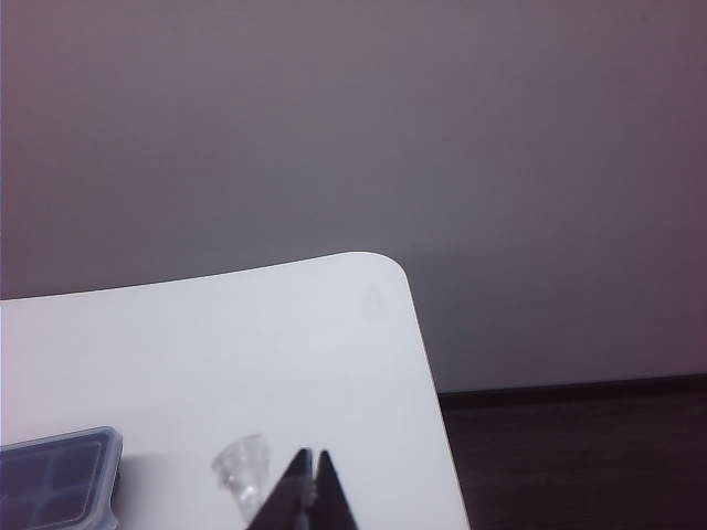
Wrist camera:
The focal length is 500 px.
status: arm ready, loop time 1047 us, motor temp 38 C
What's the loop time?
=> 1047 us
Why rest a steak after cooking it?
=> Resting lets the juices settle, so less runs out when you cut it.
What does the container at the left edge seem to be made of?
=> Plastic, by the look of it
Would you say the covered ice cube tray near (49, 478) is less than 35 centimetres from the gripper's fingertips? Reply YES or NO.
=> YES.
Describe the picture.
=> A dark gripper reaches over a white table holding a small clear, crinkled-looking item and a bluish compartmented container, with a plain grey wall behind.
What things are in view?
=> A white table, a bluish container, a clear crinkled-looking item, dark gripper tips, a wall and a dark floor.
